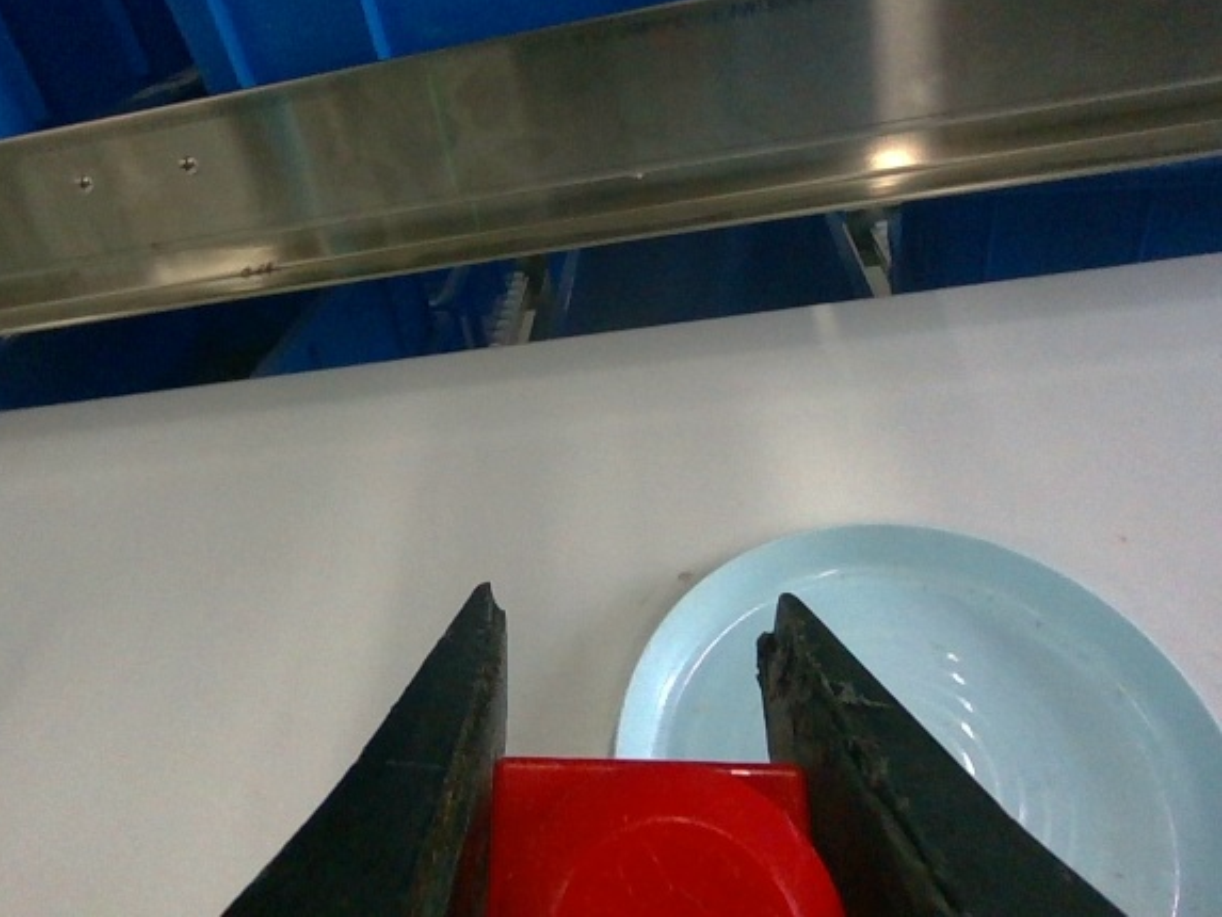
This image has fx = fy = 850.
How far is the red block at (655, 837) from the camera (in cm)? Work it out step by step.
Actual size ≈ 2.8 cm
Edges: (491, 837), (809, 837)
Apparent size = 809 - 491 = 318 px
Depth = focal length × actual size / apparent size = 850 × 2.8 / 318 = 7.5 cm
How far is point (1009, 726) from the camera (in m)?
0.28
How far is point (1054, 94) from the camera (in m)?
0.34
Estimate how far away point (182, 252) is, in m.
0.43
